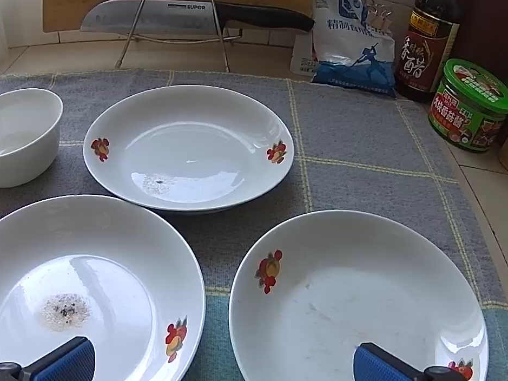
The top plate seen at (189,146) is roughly 179 mm across.
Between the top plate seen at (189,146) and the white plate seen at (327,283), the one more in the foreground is the white plate.
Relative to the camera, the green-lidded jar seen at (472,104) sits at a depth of 379 mm.
